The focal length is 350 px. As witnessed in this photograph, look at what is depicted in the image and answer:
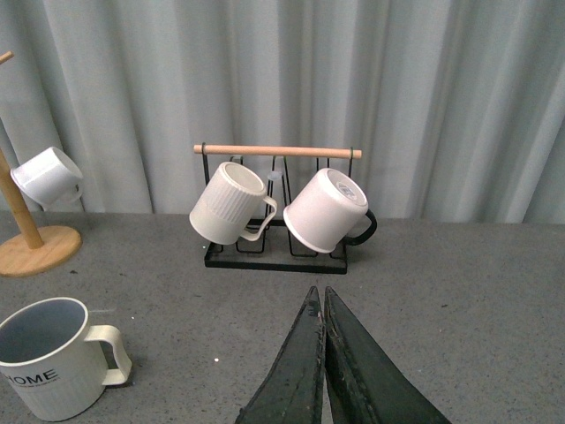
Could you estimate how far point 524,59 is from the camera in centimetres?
55.5

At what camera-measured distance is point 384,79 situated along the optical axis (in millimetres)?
611

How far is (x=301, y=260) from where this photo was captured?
0.570 meters

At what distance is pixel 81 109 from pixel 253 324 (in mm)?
452

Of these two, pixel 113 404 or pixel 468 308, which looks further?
pixel 468 308

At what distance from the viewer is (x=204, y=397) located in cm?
37.1

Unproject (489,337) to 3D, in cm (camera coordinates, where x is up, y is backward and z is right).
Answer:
(-15.3, -43.8, 26.0)

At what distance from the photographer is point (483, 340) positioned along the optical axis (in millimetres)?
434

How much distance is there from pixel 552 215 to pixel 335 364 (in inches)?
31.49

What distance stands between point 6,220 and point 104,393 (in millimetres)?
502

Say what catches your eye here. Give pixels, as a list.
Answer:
- wire rack (276, 262)

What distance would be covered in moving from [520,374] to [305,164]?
39.7cm

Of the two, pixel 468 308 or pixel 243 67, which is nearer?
pixel 468 308

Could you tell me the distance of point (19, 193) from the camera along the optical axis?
1.785 feet

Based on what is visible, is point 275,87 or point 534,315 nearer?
point 534,315

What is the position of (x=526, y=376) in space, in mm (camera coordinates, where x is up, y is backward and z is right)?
(-180, -391, 273)

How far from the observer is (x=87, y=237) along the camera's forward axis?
0.636 meters

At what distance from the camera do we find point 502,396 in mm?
371
